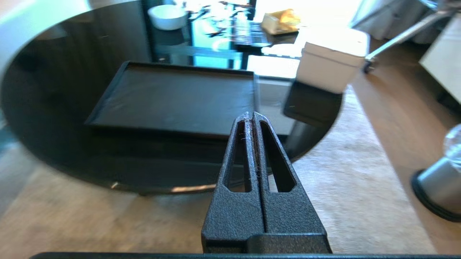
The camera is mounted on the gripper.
If I flick the white boxy rounded-corner container @ column 335, row 51 sideways toward whichever left-or-right border of the image is closest, does it go left or right?
Right
If the arm reached for the image centre instead of the tray @ column 160, row 97, which way would it be off from the tray @ column 160, row 97, left or right?
Right
If the white boxy rounded-corner container @ column 335, row 51 gets towed away from the middle of the image, which side goes first, right or left?
Right
